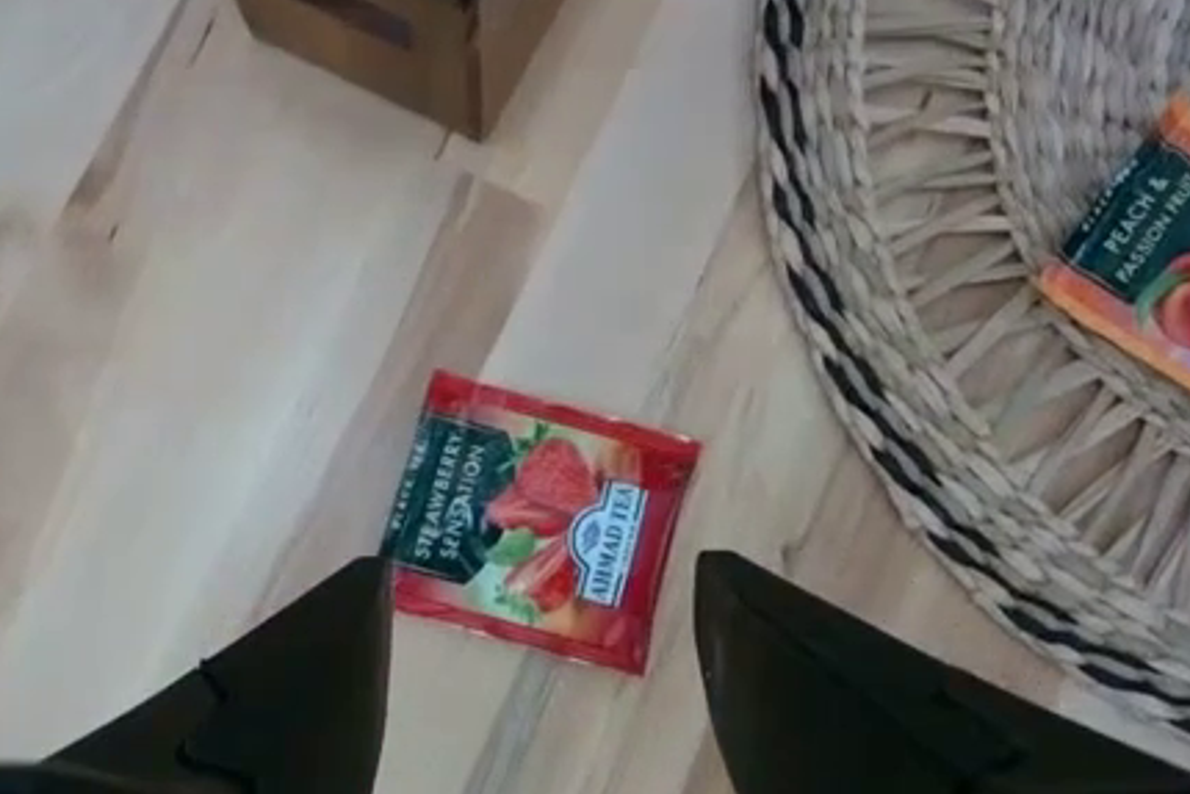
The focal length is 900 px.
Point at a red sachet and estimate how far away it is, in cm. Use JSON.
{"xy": [535, 515], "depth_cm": 24.2}
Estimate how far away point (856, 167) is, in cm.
24.9
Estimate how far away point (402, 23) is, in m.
0.218
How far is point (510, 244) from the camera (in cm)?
25.4
